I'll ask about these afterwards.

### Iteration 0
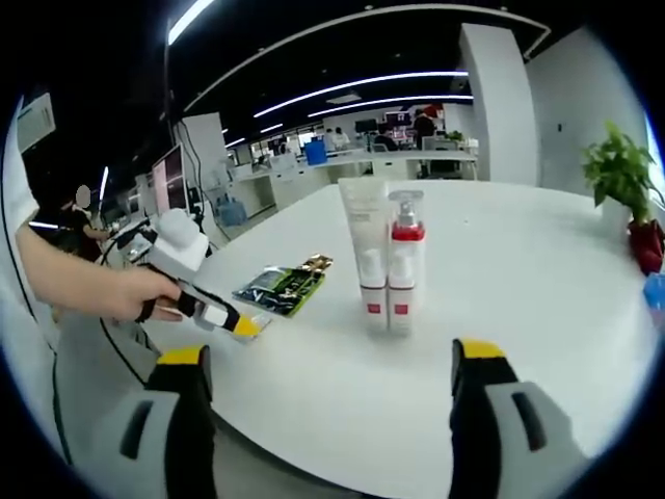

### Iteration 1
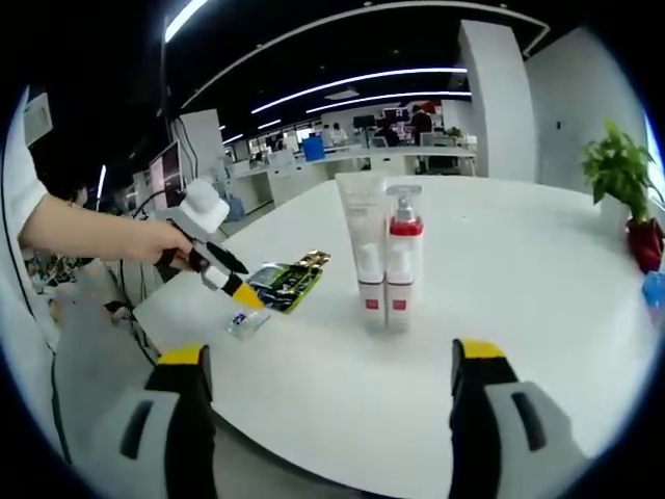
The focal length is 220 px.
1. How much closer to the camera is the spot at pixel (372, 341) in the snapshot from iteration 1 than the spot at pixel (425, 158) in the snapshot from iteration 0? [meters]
1.89
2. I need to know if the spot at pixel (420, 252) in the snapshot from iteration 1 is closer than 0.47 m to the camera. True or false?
true
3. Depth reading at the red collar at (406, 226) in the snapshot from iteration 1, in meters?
0.22
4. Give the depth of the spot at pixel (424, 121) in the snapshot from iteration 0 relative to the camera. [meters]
3.24
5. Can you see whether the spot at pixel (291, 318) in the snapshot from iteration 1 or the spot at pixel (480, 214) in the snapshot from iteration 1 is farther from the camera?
spot at pixel (480, 214) in the snapshot from iteration 1
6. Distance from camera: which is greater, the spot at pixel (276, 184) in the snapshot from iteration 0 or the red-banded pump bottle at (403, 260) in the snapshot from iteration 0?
spot at pixel (276, 184) in the snapshot from iteration 0
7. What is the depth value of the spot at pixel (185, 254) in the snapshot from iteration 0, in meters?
0.21
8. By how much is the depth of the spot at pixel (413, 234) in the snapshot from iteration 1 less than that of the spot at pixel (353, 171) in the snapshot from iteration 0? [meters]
3.27
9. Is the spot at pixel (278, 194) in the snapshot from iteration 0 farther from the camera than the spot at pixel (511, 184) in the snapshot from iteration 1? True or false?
true
